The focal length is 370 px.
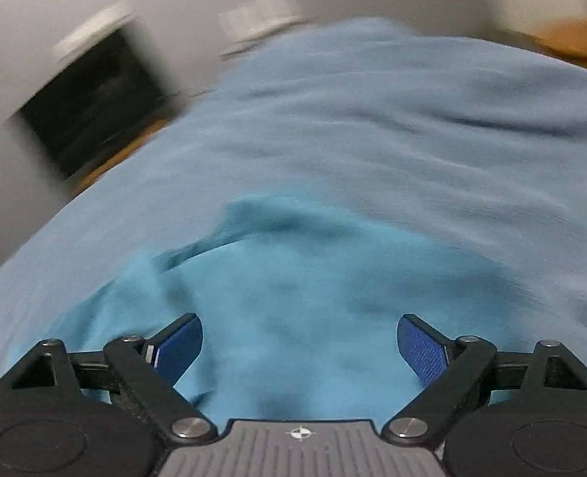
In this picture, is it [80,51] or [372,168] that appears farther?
[80,51]

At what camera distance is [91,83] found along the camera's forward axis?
154.6 centimetres

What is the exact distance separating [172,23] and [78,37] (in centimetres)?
53.4

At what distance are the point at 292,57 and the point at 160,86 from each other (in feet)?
3.68

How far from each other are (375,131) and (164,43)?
1712 mm

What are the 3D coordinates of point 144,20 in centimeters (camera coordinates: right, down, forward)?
(-80.1, -115.6, 163.5)

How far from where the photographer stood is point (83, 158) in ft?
5.60

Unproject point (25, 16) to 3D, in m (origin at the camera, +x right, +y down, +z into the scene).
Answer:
(-1.486, -1.202, 1.380)

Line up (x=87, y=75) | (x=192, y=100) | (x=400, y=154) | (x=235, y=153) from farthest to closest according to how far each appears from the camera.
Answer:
(x=192, y=100) → (x=87, y=75) → (x=235, y=153) → (x=400, y=154)

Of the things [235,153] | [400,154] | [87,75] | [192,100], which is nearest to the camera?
[400,154]

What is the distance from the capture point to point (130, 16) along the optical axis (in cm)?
160.3

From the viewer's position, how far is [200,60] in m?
1.83

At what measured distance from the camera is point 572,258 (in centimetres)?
24.7

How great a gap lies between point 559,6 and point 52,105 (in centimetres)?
292.4

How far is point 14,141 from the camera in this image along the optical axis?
1.69 m

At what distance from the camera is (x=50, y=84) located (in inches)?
63.57

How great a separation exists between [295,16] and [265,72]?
4.356ft

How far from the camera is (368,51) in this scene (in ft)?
2.31

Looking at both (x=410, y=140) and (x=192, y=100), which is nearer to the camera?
(x=410, y=140)

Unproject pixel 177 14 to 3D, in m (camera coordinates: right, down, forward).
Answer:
(-0.625, -1.190, 1.674)

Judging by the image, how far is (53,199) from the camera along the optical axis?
6.317ft

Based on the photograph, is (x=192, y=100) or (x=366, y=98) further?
(x=192, y=100)

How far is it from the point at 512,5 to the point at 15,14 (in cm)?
315.0
